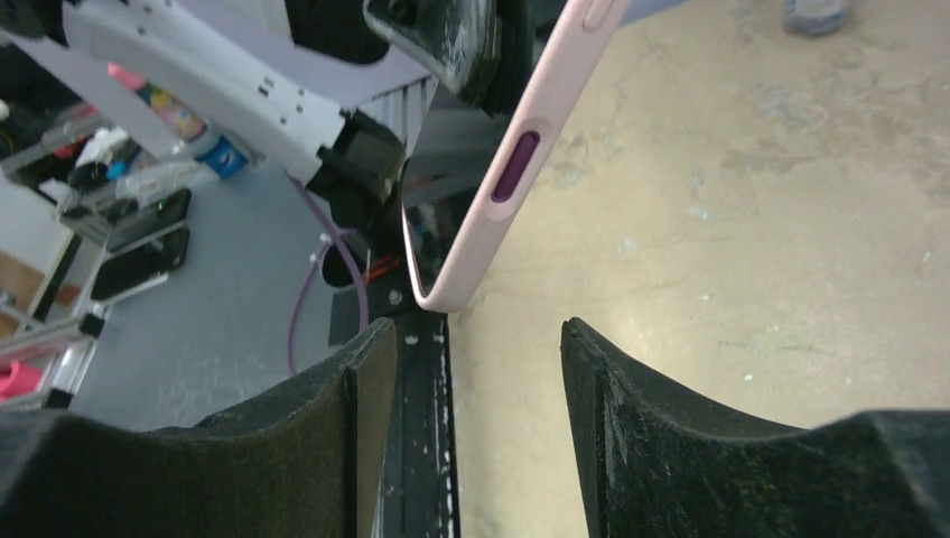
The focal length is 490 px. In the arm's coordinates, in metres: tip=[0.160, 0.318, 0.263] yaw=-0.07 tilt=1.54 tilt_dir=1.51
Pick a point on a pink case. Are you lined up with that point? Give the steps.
Pink case: at (575, 47)
Where the gripper would land if it went straight down: (478, 326)
Gap right in the image ≈ 0.046 m
Gap up in the image ≈ 0.015 m
Image right, in the arm's axes = (cos(yaw), sin(yaw)) = (cos(-0.07), sin(-0.07)) = (0.998, -0.070)
Image up, in the arm's axes = (-sin(yaw), cos(yaw)) = (0.070, 0.998)
Move = gap right · image right + gap up · image up = 0.046 · (0.998, -0.070) + 0.015 · (0.070, 0.998) = (0.047, 0.012) m
Target = tip + move = (0.160, 0.318) + (0.047, 0.012) = (0.207, 0.330) m
Length of the move = √(0.047² + 0.012²) = 0.049 m
Lined up (within 0.02 m)? 0.049 ≥ 0.02, so no
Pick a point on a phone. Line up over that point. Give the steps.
Phone: at (453, 193)
Where the gripper would land if it went straight down: (478, 326)
Gap right in the image ≈ 0.005 m, after correcting for the viewing angle (in raw pixels, the point is left of the landing spot)
Gap up in the image ≈ 0.022 m
Image right, in the arm's axes = (cos(yaw), sin(yaw)) = (cos(-0.07), sin(-0.07)) = (0.998, -0.070)
Image up, in the arm's axes = (-sin(yaw), cos(yaw)) = (0.070, 0.998)
Move = gap right · image right + gap up · image up = 0.005 · (0.998, -0.070) + 0.022 · (0.070, 0.998) = (0.007, 0.022) m
Target = tip + move = (0.160, 0.318) + (0.007, 0.022) = (0.167, 0.340) m
Length of the move = √(0.007² + 0.022²) = 0.023 m
Lined up before the move (within 0.02 m)? 0.023 ≥ 0.02, so no
